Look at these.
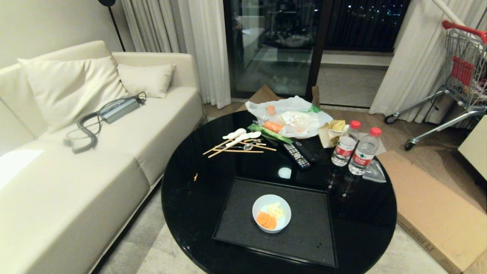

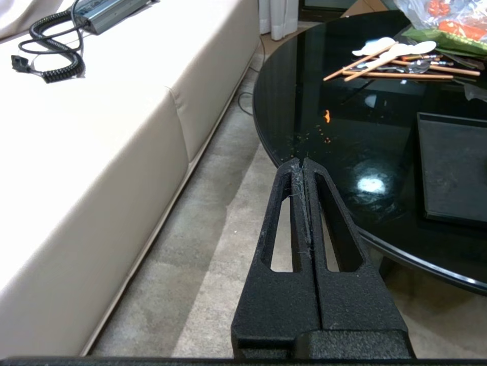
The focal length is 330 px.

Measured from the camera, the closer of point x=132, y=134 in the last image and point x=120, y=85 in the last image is point x=132, y=134 in the last image.
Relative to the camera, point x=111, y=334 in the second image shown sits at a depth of 83.9 centimetres.
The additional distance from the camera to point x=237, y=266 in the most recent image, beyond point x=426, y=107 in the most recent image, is 28.2 centimetres.
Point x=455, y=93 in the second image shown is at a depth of 67.5 centimetres.
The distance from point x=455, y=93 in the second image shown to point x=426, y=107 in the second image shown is 9.3 centimetres.
